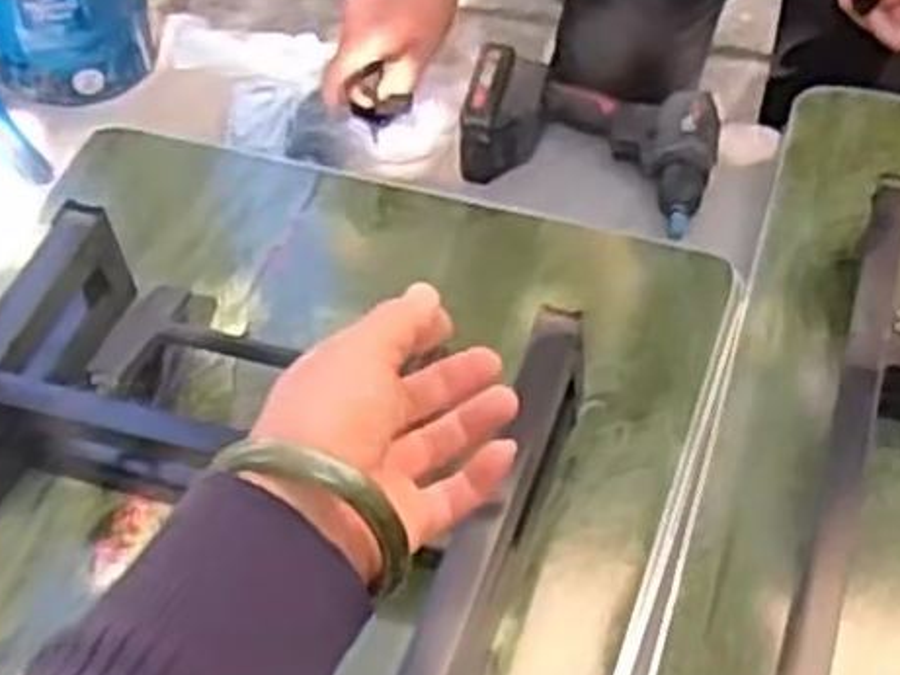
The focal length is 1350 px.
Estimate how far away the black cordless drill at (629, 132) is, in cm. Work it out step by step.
Endpoints: (461, 106), (712, 173)
Real size ≈ 23.5 cm
Apparent size = √((712 - 461)² + (173 - 106)²) = 260 px
Depth = focal length × real size / apparent size = 1350 × 23.5 / 260 = 122.0 cm
